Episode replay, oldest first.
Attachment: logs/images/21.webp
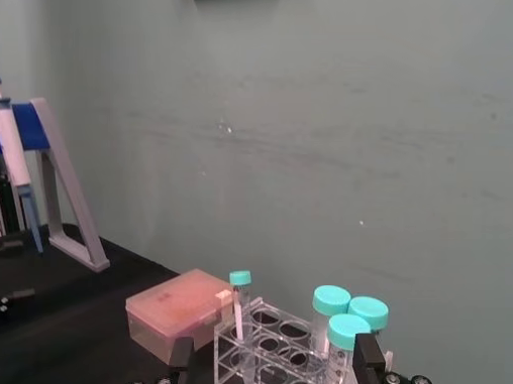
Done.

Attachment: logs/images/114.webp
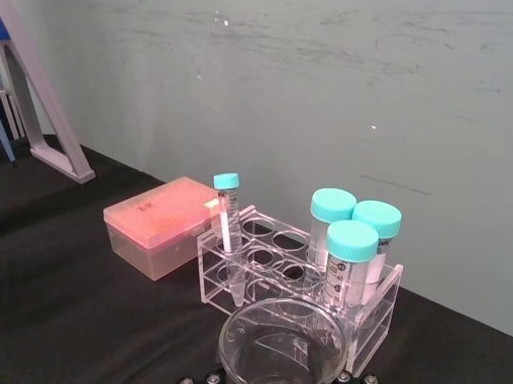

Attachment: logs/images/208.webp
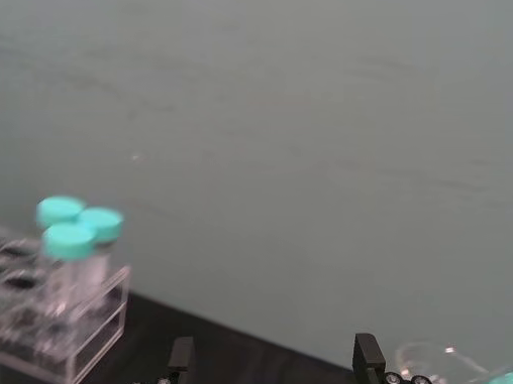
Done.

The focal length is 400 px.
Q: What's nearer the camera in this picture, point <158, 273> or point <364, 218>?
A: point <364, 218>
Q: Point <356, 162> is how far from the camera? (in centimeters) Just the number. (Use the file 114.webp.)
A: 69.4
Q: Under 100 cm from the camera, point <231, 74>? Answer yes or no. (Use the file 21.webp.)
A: yes
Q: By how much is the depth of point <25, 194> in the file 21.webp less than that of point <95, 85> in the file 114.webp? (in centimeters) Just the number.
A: 57.5
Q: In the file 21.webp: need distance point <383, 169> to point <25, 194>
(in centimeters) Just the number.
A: 55.8
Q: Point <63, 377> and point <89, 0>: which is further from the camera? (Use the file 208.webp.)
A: point <89, 0>
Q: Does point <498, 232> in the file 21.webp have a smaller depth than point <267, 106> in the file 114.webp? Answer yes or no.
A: yes
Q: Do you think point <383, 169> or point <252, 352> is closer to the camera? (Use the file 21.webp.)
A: point <252, 352>
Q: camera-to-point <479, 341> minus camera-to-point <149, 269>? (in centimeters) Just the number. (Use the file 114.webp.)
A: -6.1
